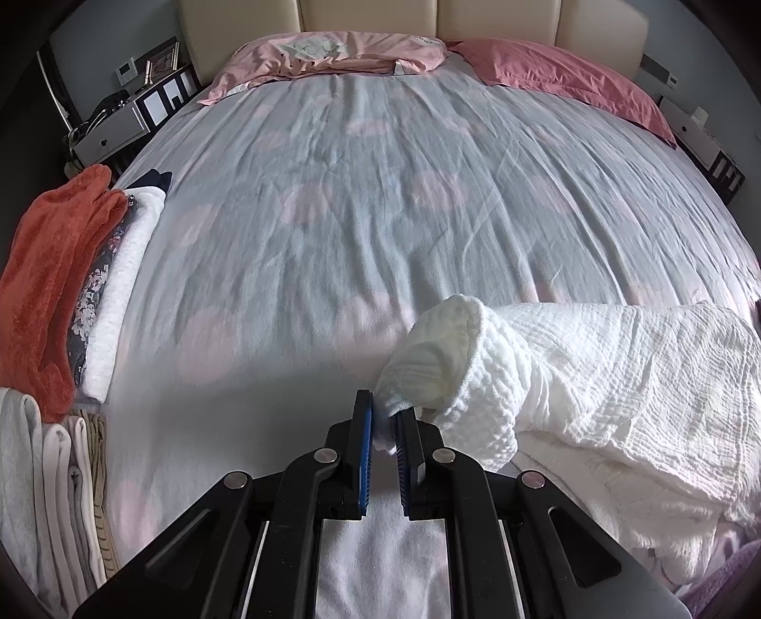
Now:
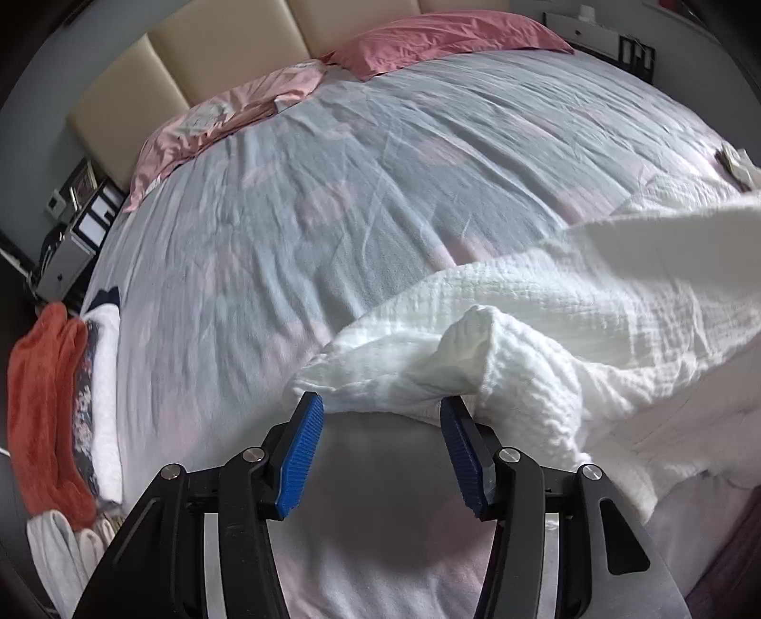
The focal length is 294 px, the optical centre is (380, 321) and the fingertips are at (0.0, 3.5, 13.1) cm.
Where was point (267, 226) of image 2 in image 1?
[368, 183]
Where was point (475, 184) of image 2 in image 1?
[571, 240]
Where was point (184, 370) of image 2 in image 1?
[235, 291]
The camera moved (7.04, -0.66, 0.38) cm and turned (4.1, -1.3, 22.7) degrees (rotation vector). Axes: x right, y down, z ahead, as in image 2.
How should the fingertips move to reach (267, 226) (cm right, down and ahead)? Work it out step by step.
Same point in image 1: (368, 183)
Lens distortion: too large to triangulate
Depth by eye ≈ 30.8 cm
Right of the camera ≈ -13.0 cm
Down from the camera ≈ -10.9 cm
Offset = (right, down, depth) - fingertips = (-13.0, -10.9, 30.8) - (0.0, 3.5, 13.1) = (-13.0, -14.4, 17.7) cm
Between the fingers? no
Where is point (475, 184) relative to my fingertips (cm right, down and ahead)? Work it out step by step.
Same point in image 1: (571, 240)
Lens distortion: too large to triangulate
Depth by eye ≈ 25.6 cm
Right of the camera ≈ 9.4 cm
Down from the camera ≈ -13.5 cm
Offset = (right, down, depth) - fingertips = (9.4, -13.5, 25.6) - (0.0, 3.5, 13.1) = (9.4, -17.0, 12.5) cm
Between the fingers? no
